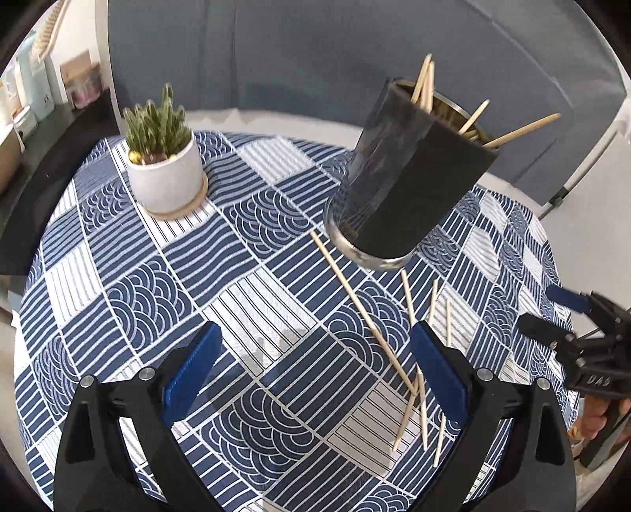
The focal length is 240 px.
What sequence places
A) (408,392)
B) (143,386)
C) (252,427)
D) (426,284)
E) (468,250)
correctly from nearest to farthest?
(143,386)
(252,427)
(408,392)
(426,284)
(468,250)

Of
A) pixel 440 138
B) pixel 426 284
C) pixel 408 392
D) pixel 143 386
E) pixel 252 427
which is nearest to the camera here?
pixel 143 386

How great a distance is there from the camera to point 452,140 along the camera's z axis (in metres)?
0.12

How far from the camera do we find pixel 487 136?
15.5 centimetres

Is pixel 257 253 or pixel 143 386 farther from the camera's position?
pixel 257 253

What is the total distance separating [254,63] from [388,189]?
28.8cm

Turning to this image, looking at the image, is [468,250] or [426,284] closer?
[426,284]

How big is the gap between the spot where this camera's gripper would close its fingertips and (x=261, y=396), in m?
0.09

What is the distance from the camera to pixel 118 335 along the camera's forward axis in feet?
0.50

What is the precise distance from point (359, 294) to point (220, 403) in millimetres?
160

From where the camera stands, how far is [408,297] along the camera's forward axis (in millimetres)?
239

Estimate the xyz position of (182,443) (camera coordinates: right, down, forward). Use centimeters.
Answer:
(-10.4, 14.7, 12.7)

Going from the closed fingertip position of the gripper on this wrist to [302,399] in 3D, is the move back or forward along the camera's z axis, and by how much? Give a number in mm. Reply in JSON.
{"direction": "forward", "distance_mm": 41}

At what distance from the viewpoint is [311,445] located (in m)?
0.15

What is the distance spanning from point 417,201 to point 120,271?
27.5cm

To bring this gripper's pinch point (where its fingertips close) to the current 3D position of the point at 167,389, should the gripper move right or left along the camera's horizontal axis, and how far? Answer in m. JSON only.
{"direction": "left", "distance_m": 0.048}

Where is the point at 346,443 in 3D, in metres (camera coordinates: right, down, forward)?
(0.027, 0.157, 0.158)

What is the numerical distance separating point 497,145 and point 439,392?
0.593ft

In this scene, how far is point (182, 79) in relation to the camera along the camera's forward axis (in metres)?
0.26

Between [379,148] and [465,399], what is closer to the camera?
[465,399]

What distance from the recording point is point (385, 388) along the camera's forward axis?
0.19m

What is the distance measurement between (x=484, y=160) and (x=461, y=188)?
32mm

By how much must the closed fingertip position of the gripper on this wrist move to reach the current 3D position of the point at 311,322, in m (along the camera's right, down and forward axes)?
(-0.002, 0.023, 0.077)

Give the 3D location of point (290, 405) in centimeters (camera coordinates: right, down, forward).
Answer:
(-1.9, 11.9, 16.7)

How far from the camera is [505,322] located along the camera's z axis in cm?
25.9

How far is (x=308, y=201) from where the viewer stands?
27.6 centimetres

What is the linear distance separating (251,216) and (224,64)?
0.25m
